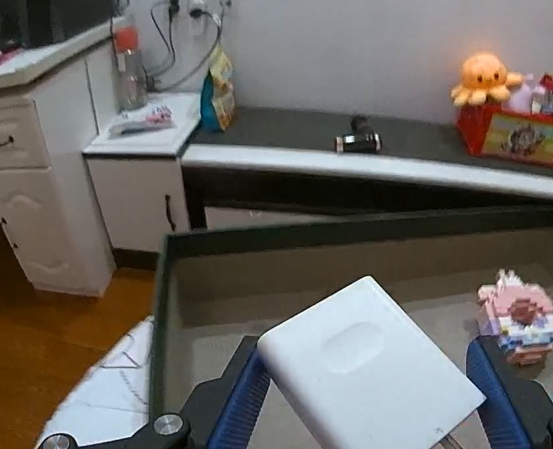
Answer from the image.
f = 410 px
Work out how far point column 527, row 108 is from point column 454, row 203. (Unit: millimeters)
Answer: ~380 millimetres
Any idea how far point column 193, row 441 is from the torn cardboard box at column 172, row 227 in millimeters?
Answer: There isn't a torn cardboard box in this view.
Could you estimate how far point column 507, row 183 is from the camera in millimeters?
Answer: ~946 millimetres
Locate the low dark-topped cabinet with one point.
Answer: column 377, row 161
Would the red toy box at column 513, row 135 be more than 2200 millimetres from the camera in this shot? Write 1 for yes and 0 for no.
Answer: 0
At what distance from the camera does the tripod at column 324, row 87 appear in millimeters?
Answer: I don't see a tripod.
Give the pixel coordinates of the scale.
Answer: This image doesn't seem to have a scale in it.
